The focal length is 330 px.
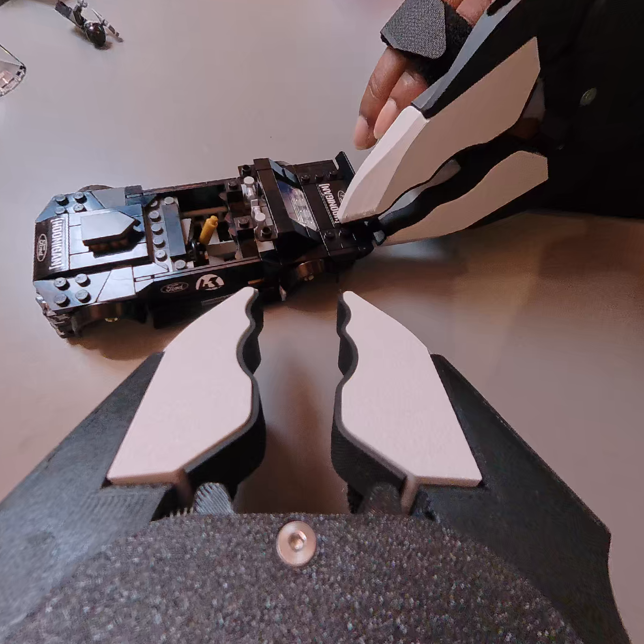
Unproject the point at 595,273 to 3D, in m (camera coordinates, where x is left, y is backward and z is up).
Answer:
(-0.164, -0.209, 0.029)

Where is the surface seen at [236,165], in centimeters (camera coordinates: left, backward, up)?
(5.8, -21.2, 10.4)

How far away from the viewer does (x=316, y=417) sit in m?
0.15

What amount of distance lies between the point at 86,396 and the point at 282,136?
20.2 cm

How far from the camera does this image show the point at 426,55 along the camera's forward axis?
137mm

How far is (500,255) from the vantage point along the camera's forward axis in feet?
0.68

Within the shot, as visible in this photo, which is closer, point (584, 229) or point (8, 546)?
point (8, 546)

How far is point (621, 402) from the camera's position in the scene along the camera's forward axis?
17.5 centimetres

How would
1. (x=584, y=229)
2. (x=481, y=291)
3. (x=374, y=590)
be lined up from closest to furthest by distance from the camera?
(x=374, y=590) < (x=481, y=291) < (x=584, y=229)

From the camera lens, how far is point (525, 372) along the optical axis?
17.5 centimetres

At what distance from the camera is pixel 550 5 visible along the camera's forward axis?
110 millimetres

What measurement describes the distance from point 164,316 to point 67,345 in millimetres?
48

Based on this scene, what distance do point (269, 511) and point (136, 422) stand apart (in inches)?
3.43

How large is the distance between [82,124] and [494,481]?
0.29 metres

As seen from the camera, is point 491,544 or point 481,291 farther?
point 481,291

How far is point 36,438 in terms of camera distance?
0.432 ft

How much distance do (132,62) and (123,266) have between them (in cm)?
21.5

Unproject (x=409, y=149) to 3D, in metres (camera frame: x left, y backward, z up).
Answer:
(-0.035, -0.135, 0.070)

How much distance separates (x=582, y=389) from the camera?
0.18 meters

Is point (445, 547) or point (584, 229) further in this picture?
point (584, 229)

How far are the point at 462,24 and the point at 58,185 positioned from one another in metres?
0.23

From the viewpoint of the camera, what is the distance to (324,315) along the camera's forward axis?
174mm

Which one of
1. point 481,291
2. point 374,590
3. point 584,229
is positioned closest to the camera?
point 374,590
